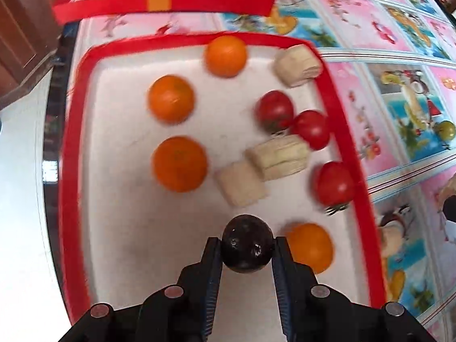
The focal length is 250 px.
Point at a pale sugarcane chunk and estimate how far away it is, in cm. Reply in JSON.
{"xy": [297, 65], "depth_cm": 18.5}
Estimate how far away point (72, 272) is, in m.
0.118
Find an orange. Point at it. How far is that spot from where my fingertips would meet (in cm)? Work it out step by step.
Where the fingertips would meet: pixel (245, 244), depth ≈ 13.1 cm
Orange: pixel (180, 165), depth ≈ 14.4 cm
Forward = object depth - fingertip depth = 14.4 - 13.1 = 1.3 cm
Right of the fingertips ≈ -3.8 cm
Down from the fingertips ≈ -4.3 cm
Distance = √(forward² + right² + down²) = √(1.3² + (-3.8)² + (-4.3)²) = 5.9 cm
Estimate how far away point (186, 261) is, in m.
0.156
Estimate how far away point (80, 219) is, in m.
0.139
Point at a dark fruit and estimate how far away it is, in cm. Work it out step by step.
Position in the image: (248, 238)
Edge pixels: (247, 214), (247, 272)
Size in pixels = 272 - 214 = 58 px
Real size ≈ 2.7 cm
Distance = focal length · real size / size in pixels = 250 · 2.7 / 58 = 11.6 cm
